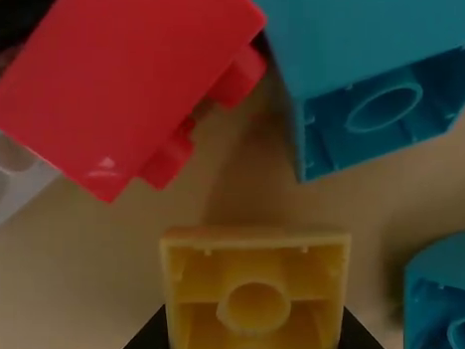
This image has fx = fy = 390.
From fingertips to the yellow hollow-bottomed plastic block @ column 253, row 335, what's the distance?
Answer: 0.8 in
